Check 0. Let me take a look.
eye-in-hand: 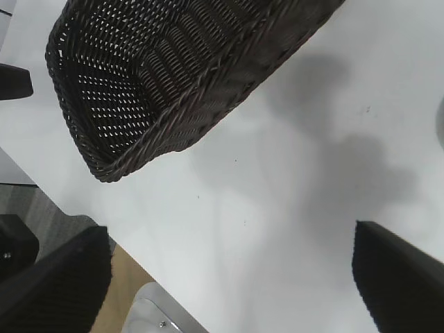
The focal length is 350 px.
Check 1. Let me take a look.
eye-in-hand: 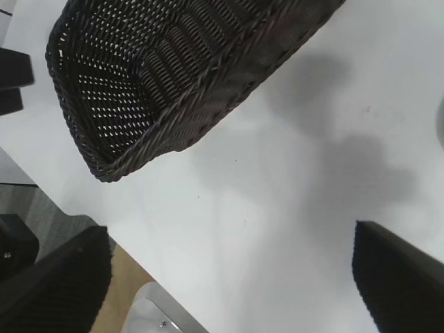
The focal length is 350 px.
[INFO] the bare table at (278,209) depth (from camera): 0.311 m
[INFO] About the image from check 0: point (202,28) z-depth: 0.369 m
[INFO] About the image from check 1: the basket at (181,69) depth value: 0.376 m
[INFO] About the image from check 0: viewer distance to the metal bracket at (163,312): 0.351 m
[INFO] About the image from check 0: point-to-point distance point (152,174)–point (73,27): 0.159 m
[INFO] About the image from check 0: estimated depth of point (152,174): 0.382 m
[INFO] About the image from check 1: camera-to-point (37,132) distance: 0.486 m
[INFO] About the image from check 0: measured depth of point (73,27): 0.332 m
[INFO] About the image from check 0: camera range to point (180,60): 0.377 m
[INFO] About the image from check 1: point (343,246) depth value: 0.281 m
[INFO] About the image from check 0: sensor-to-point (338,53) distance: 0.307 m
